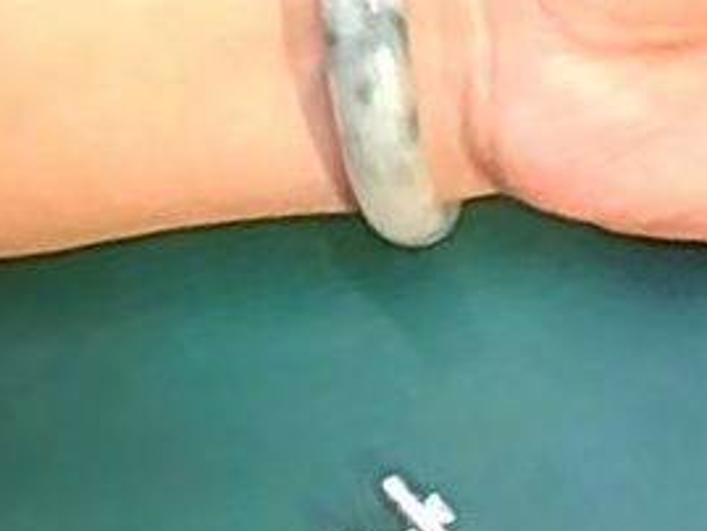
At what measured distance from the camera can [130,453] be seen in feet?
0.939

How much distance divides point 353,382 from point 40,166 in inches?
2.54

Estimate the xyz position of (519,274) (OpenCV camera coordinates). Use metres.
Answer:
(0.027, 0.001, 0.286)

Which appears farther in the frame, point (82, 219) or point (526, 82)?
point (82, 219)

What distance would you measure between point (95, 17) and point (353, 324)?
7.3cm

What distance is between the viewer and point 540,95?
22.9 cm

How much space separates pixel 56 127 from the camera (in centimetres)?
24.1

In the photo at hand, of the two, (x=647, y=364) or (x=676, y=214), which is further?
(x=647, y=364)

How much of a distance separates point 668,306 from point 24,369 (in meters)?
0.103

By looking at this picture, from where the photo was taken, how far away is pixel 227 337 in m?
0.289

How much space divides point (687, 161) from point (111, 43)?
7.7cm

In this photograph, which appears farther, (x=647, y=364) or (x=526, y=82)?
(x=647, y=364)

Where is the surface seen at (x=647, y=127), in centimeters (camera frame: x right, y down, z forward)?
(3.9, -1.8, 23.2)

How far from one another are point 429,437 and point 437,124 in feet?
0.201

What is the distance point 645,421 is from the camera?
27.7cm

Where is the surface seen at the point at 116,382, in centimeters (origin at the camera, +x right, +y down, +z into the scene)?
(-3.7, 1.9, 28.9)

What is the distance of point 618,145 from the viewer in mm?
232

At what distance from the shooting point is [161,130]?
0.241m

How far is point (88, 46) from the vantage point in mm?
237

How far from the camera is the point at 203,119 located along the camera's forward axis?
0.240 meters

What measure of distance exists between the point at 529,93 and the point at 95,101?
57mm
